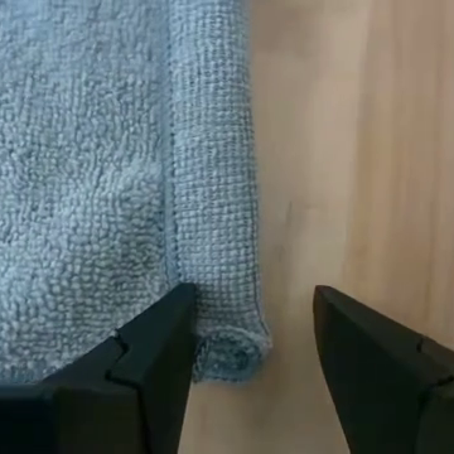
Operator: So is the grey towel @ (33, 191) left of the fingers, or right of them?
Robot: left
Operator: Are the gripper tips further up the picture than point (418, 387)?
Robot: yes
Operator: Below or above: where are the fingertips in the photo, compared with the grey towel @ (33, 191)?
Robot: below
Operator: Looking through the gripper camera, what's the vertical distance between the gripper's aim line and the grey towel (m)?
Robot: up by 0.027
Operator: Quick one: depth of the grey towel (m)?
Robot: 0.113
